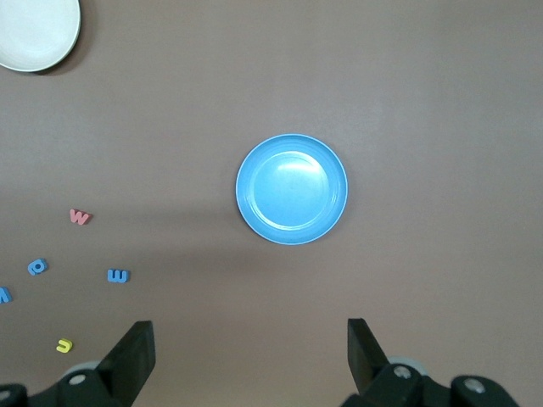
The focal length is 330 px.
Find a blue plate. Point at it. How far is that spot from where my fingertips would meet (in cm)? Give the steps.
Where the fingertips would meet: at (251, 324), depth ≈ 16.4 cm
Blue plate: at (291, 184), depth ≈ 59.6 cm
Forward = object depth − fingertip depth = 59.6 − 16.4 = 43.2 cm
Right of the fingertips ≈ 4.3 cm
Down from the fingertips ≈ -9.7 cm
Total distance = √(forward² + right² + down²) = √(43.2² + 4.3² + (-9.7)²) = 44.5 cm
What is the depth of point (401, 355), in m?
0.63
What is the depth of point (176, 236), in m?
0.62
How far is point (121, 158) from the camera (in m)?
0.60
